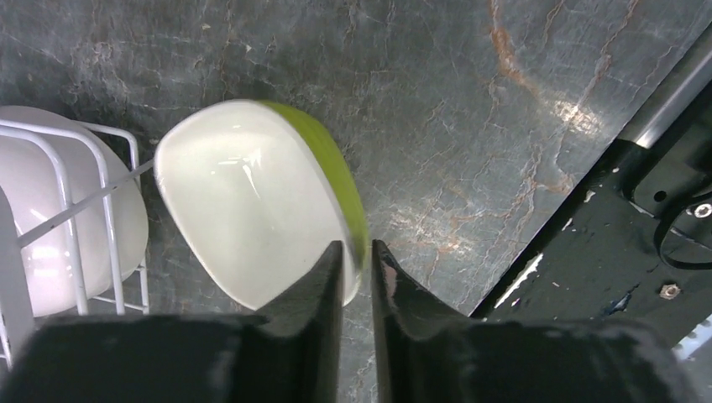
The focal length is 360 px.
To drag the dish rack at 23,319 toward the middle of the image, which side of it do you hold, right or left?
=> right
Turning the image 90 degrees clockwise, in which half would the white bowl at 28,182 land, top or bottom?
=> top
